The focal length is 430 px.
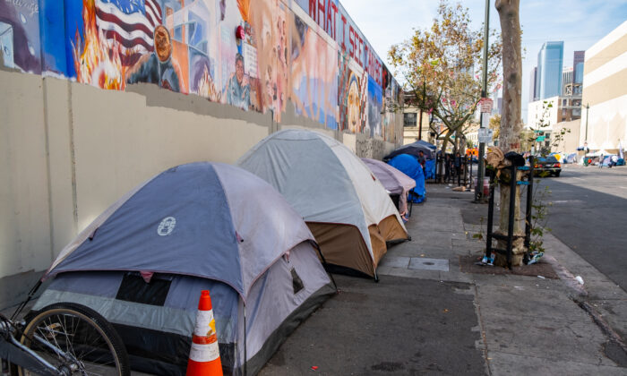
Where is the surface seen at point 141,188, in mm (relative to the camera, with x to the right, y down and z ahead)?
(-1750, 5, 4414)

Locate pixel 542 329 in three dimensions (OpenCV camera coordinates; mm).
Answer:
(2434, 1510, 4625)

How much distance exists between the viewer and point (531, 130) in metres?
7.07

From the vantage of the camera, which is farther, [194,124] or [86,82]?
[194,124]

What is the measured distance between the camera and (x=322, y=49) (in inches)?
568

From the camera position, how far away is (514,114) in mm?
7082

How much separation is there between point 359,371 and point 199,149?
4988 mm

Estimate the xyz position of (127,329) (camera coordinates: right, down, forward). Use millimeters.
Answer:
(-1580, 1199, 3695)

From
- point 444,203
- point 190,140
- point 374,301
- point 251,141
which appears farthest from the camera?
point 444,203

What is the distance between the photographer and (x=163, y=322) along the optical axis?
3.64 metres

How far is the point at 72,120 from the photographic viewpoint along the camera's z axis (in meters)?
4.91

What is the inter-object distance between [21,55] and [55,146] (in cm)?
96

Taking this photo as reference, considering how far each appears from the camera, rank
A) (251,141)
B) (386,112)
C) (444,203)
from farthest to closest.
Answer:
1. (386,112)
2. (444,203)
3. (251,141)

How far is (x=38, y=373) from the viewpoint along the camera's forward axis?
2850 millimetres

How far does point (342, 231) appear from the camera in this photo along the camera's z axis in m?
6.43

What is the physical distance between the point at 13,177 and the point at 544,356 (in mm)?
5378

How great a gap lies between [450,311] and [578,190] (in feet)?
58.9

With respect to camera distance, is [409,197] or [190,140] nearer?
[190,140]

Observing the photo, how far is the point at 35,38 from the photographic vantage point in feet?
14.8

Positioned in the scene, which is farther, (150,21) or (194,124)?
(194,124)

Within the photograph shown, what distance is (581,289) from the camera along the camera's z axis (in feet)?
19.6

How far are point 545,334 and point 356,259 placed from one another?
2.63 meters

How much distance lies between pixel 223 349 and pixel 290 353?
0.82 metres
